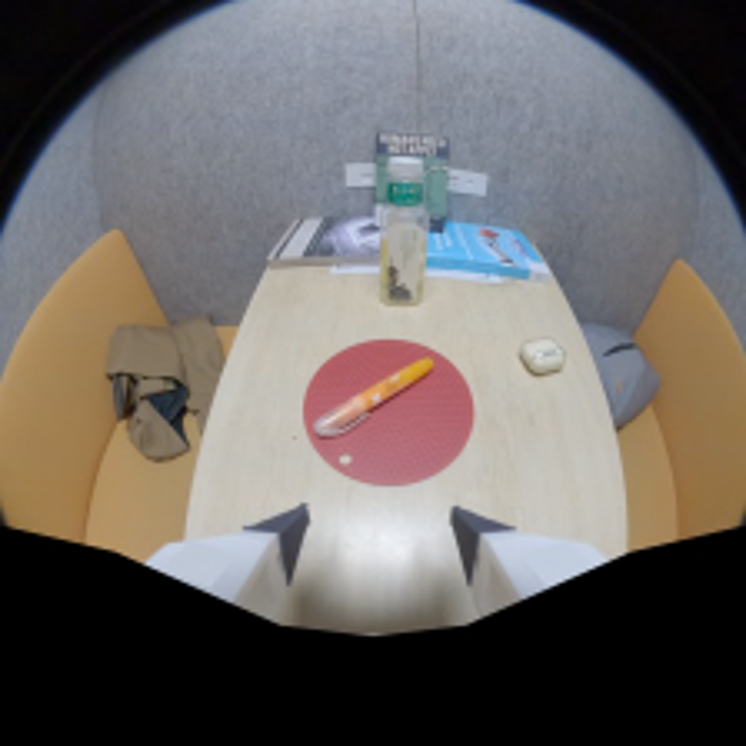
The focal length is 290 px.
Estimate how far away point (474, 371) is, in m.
0.320
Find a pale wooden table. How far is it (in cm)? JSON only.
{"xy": [534, 467], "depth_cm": 24.2}
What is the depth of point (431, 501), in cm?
22.9
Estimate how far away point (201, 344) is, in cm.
67.5
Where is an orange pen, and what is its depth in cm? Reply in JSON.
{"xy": [374, 397], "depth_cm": 27.5}
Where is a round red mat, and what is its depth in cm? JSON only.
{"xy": [417, 441], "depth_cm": 26.5}
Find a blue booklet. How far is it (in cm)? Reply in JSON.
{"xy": [487, 251], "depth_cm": 46.9}
